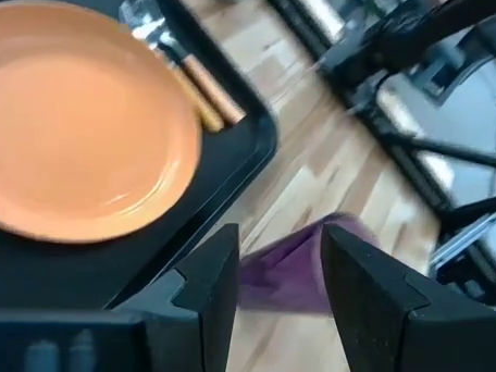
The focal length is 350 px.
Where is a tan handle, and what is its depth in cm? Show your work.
Pixel: (232, 112)
Edge pixels: (185, 58), (238, 121)
Size in the image = sqrt((238 - 185)^2 + (121 - 58)^2) = 82 px
Real size ≈ 10.9 cm
Depth = focal length * real size / size in the image = 350 * 10.9 / 82 = 46.5 cm
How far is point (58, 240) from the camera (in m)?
0.290
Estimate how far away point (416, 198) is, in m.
0.713
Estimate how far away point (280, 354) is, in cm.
41.5
